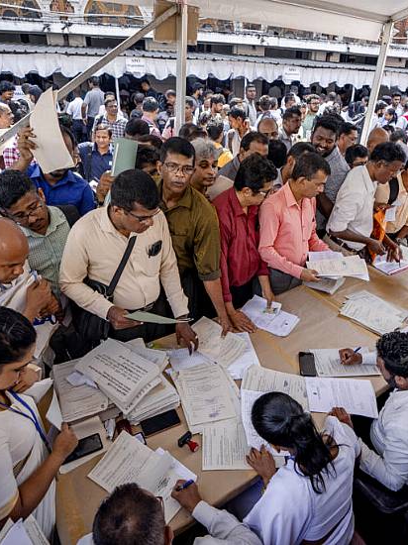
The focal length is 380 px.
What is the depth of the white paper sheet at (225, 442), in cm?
171.0
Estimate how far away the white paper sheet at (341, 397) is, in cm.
203.9
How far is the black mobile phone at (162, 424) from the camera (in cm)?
178.2
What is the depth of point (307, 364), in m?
2.213
